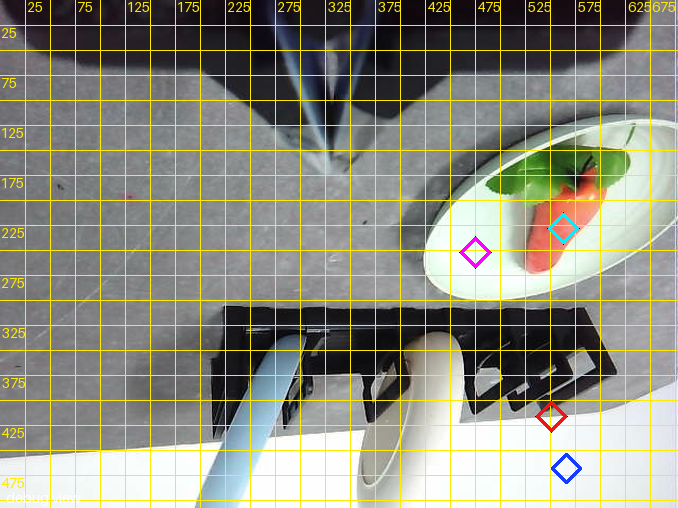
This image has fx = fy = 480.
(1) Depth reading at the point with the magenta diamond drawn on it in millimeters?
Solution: 397
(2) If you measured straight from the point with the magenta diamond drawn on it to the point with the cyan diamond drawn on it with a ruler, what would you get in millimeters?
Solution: 78
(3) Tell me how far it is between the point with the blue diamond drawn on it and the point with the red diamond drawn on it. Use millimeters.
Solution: 95
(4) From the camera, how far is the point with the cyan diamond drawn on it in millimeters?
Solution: 332
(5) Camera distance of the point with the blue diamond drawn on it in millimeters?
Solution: 874
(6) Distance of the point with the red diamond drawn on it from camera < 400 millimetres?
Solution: no
